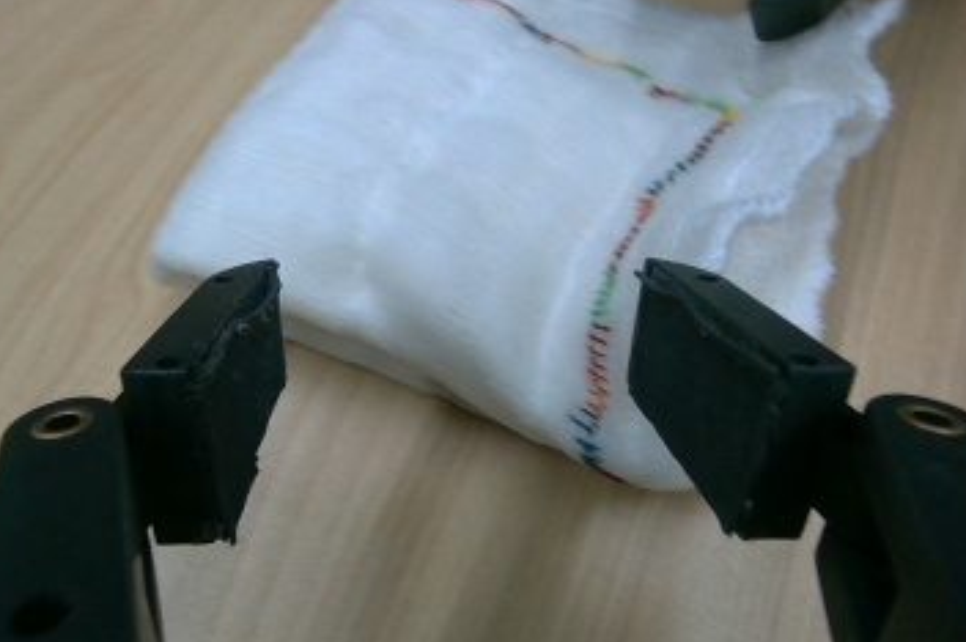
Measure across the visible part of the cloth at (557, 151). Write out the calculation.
True span: about 12.8 cm
Opposite edges: (303, 42), (830, 269)
Apparent span = sqrt((830 - 303)^2 + (269 - 42)^2) = 574 px
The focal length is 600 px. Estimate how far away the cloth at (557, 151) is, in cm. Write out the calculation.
Distance = focal length * true span / apparent span = 600 * 12.8 / 574 = 13.4 cm
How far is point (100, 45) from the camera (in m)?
0.217
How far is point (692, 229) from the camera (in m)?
0.107
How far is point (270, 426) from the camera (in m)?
0.141
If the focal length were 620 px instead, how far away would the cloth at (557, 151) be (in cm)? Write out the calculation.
Distance = focal length * true span / apparent span = 620 * 12.8 / 574 = 13.8 cm
